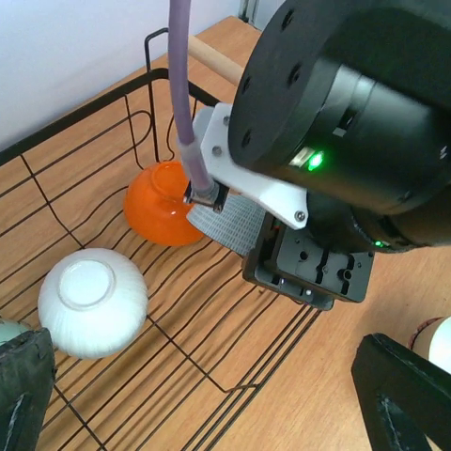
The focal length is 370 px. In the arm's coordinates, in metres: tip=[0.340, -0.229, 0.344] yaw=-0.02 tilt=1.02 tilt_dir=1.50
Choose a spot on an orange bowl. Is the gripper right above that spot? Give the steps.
Orange bowl: pixel (157, 210)
Spot straight below the gripper: (177, 429)
Error right in the image ≈ -0.035 m
Error up in the image ≈ 0.213 m
Image right, in the arm's axes = (cos(yaw), sin(yaw)) = (cos(-0.02), sin(-0.02)) = (1.000, -0.020)
Image up, in the arm's axes = (-sin(yaw), cos(yaw)) = (0.020, 1.000)
Move = error right * image right + error up * image up = -0.035 * (1.000, -0.020) + 0.213 * (0.020, 1.000) = (-0.031, 0.214) m
New position = tip + move = (0.340, -0.229) + (-0.031, 0.214) = (0.309, -0.015) m
Length of the move = sqrt((-0.031)^2 + 0.214^2) = 0.216 m
Lined up (within 0.02 m)? 0.216 >= 0.02, so no
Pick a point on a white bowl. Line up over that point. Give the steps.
White bowl: pixel (94, 293)
Spot straight below the gripper: (177, 429)
Error right in the image ≈ -0.088 m
Error up in the image ≈ 0.110 m
Image right, in the arm's axes = (cos(yaw), sin(yaw)) = (cos(-0.02), sin(-0.02)) = (1.000, -0.020)
Image up, in the arm's axes = (-sin(yaw), cos(yaw)) = (0.020, 1.000)
Move = error right * image right + error up * image up = -0.088 * (1.000, -0.020) + 0.110 * (0.020, 1.000) = (-0.086, 0.112) m
New position = tip + move = (0.340, -0.229) + (-0.086, 0.112) = (0.254, -0.117) m
Length of the move = sqrt((-0.086)^2 + 0.112^2) = 0.141 m
Lined up before the move (within 0.02 m)? 0.141 >= 0.02, so no
